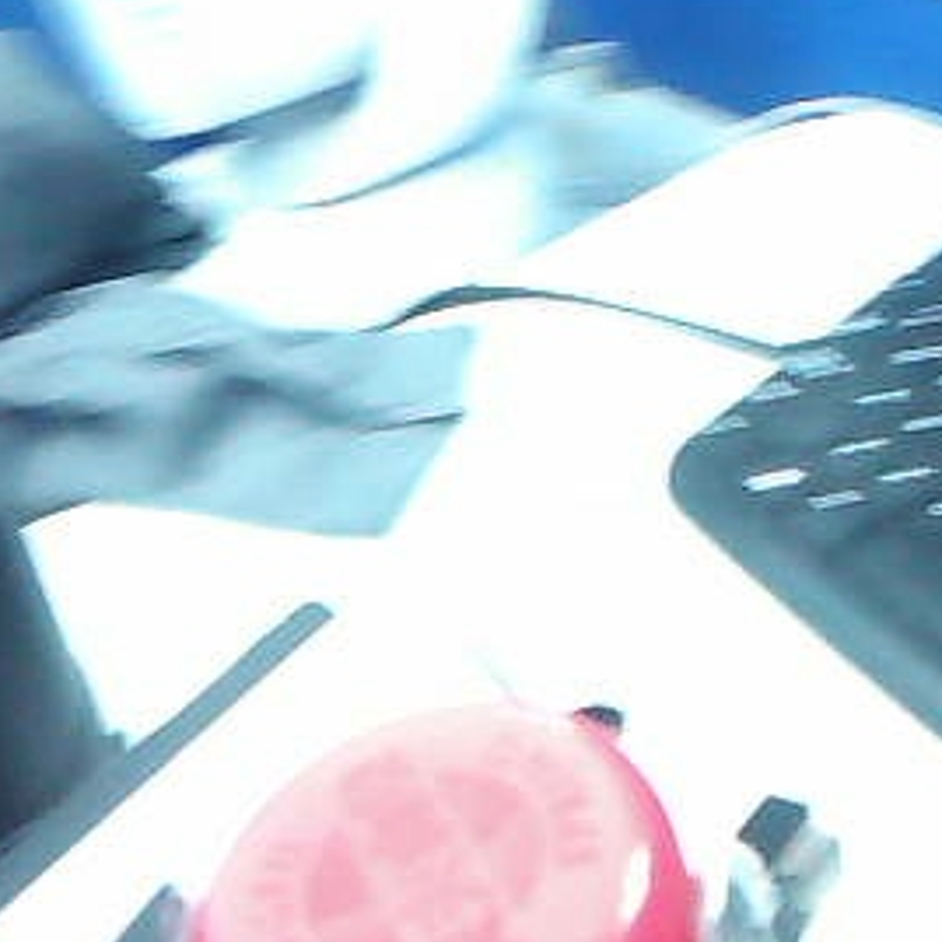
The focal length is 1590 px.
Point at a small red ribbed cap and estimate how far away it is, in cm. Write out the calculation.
Pixel: (442, 922)
Opposite edges: (197, 913), (698, 913)
Size in pixels = 698 - 197 = 501 px
Actual size ≈ 2.9 cm
Distance = focal length × actual size / size in pixels = 1590 × 2.9 / 501 = 9.2 cm
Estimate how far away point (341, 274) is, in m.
0.65
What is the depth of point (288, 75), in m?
0.62
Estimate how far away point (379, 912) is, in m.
0.09
